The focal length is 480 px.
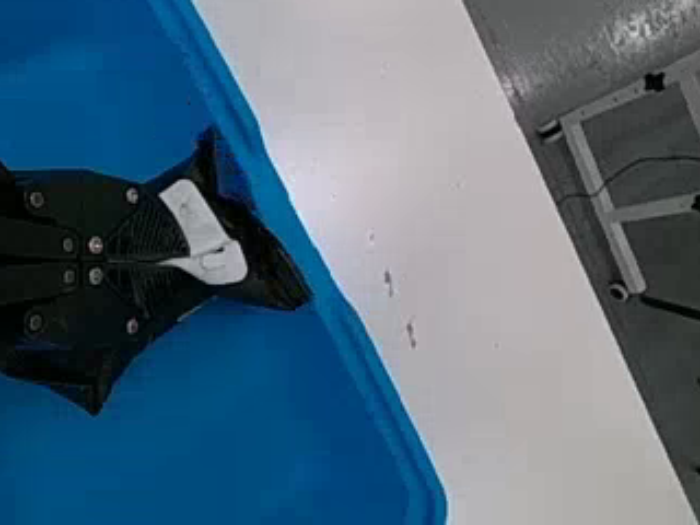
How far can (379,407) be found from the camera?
21.8 cm

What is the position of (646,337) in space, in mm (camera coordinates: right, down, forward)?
(856, 218, 1378)

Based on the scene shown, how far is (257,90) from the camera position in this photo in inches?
10.85

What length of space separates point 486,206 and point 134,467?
0.264 meters

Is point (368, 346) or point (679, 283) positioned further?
point (679, 283)

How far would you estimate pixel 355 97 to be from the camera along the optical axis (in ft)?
0.967

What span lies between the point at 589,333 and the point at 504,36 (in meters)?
1.184

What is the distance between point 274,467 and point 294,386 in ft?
0.155

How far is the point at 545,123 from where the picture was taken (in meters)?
1.313

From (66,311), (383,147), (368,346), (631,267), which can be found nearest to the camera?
(66,311)

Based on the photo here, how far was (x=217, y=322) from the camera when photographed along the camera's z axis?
10.24 inches

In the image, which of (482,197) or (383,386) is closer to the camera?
(383,386)

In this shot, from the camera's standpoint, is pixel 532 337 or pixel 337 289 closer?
pixel 337 289

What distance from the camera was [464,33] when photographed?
32.1cm

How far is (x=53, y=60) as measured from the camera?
228mm

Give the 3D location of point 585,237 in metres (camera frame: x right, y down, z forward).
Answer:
(0.650, -0.070, 1.318)

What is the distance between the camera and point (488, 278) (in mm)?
322

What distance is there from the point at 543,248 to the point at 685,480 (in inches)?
59.81

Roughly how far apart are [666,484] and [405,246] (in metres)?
0.284

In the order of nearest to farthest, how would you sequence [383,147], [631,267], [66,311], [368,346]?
1. [66,311]
2. [368,346]
3. [383,147]
4. [631,267]

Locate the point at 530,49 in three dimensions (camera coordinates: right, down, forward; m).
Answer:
(0.501, -0.594, 1.315)

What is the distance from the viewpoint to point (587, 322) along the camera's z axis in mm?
348

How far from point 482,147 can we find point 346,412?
7.77 inches
